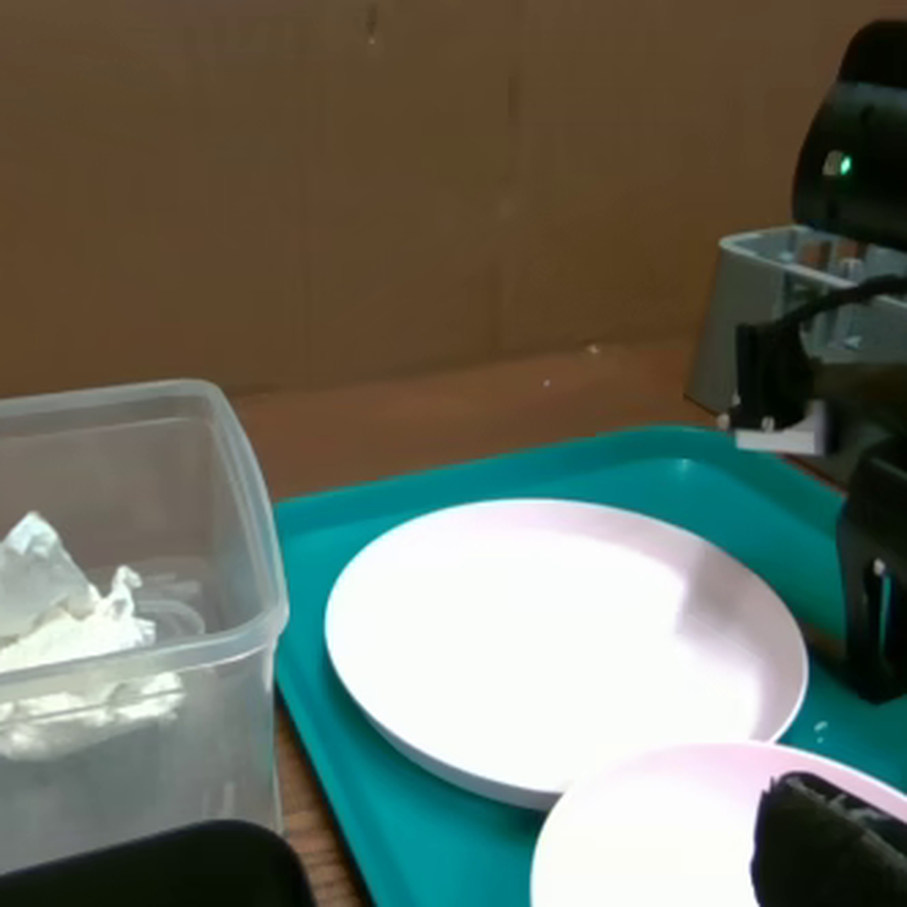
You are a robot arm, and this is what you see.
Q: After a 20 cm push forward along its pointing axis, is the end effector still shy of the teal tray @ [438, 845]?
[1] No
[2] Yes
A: [1]
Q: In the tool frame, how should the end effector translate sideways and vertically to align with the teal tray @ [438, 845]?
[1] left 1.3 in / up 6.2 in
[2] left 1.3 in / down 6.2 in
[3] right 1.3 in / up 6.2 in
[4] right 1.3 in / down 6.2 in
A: [4]
